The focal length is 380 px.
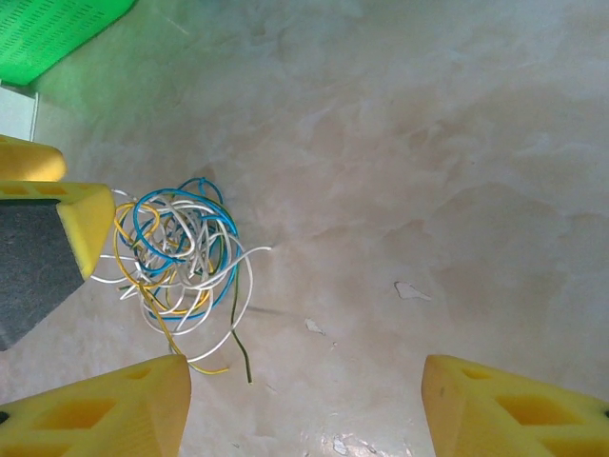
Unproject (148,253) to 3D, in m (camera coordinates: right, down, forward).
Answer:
(-0.090, 0.012, 0.215)

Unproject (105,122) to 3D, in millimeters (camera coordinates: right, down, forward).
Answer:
(-188, -104, 349)

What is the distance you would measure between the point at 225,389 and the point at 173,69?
238 millimetres

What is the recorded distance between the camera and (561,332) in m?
0.127

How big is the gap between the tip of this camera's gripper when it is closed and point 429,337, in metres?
0.078

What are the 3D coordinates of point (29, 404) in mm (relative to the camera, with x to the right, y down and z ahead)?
(-50, 31, 67)

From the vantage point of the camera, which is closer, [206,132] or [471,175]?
[471,175]

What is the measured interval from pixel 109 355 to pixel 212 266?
142 millimetres

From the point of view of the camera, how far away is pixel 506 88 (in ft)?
0.481

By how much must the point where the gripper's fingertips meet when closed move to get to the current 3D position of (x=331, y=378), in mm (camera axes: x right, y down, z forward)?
(12, 33, 83)

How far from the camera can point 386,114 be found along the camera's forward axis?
17.7 centimetres

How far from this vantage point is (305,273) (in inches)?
7.57

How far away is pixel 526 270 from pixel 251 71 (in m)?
0.192

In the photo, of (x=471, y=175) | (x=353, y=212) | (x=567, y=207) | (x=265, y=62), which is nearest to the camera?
(x=567, y=207)

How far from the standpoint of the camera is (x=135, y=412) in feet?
0.214

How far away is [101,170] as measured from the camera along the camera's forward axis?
0.341 metres

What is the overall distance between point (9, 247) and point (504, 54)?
7.59 inches

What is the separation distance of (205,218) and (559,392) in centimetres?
18.2

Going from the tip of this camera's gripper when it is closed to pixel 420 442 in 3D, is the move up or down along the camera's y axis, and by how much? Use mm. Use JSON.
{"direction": "down", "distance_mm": 49}

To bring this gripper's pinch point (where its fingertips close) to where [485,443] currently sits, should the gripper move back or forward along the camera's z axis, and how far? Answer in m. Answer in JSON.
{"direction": "back", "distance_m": 0.029}

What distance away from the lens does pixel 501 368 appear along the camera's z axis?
13.6 centimetres

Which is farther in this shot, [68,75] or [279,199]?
[68,75]

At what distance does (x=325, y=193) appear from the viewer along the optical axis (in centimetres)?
19.1

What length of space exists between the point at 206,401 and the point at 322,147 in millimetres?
163

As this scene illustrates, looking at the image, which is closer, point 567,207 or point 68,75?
point 567,207

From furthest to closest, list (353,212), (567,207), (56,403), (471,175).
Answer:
(353,212), (471,175), (567,207), (56,403)

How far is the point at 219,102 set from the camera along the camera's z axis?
0.251 m
